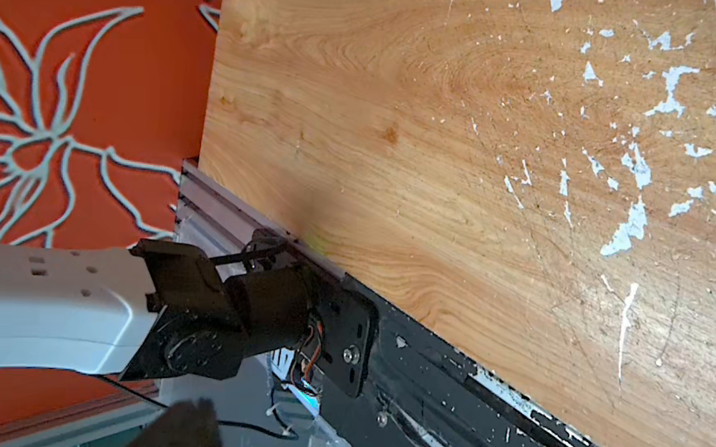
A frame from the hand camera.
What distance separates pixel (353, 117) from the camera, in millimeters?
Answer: 489
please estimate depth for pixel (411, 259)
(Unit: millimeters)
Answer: 435
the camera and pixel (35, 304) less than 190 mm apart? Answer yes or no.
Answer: No.
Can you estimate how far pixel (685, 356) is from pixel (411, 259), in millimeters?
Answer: 213
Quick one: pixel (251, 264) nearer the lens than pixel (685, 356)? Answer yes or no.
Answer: No.
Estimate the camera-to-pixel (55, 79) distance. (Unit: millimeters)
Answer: 681
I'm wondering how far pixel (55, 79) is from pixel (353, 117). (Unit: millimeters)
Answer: 370
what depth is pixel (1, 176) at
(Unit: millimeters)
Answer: 689
